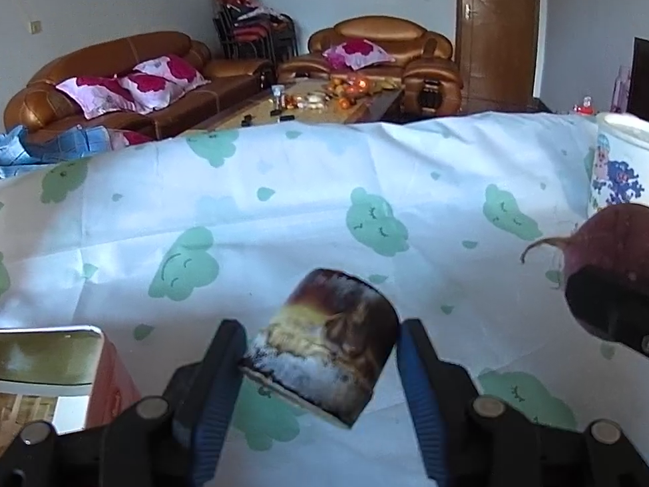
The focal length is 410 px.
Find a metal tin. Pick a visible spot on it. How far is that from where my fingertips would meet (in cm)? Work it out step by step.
Where the fingertips would meet: pixel (320, 333), depth ≈ 13.1 cm
Metal tin: pixel (323, 353), depth ≈ 9.4 cm
Forward = object depth - fingertip depth = 9.4 - 13.1 = -3.7 cm
Right of the fingertips ≈ 0.1 cm
Down from the fingertips ≈ -0.5 cm
Total distance = sqrt(forward^2 + right^2 + down^2) = sqrt((-3.7)^2 + 0.1^2 + (-0.5)^2) = 3.7 cm
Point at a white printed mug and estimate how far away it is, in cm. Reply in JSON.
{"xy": [640, 160], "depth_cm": 24.8}
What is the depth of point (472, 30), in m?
3.612
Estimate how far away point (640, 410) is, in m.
0.149
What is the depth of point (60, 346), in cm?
16.1
